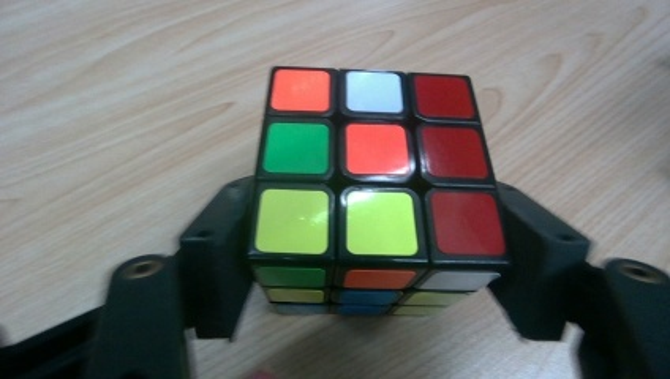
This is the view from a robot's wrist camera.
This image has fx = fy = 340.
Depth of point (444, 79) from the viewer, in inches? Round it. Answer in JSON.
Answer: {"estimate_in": 3}
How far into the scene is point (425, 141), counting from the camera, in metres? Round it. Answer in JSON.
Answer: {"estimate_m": 0.07}
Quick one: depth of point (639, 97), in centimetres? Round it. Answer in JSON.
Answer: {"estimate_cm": 17}
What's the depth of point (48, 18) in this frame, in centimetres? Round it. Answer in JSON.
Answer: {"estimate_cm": 19}
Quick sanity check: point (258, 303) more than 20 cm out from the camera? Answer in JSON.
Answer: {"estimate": false}
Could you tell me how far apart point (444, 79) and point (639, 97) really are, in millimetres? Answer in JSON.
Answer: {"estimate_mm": 158}
